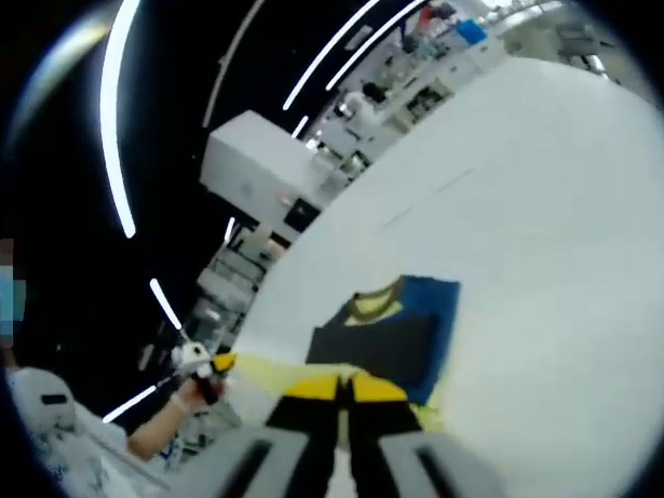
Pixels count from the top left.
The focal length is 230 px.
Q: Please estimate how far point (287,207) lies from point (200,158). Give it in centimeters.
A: about 169.8 centimeters
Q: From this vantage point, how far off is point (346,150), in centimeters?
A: about 242.9 centimeters
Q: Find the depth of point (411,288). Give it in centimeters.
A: about 32.9 centimeters
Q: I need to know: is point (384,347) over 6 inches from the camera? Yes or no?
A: yes
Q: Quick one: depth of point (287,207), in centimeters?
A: about 301.3 centimeters
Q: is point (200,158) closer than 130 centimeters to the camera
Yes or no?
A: no
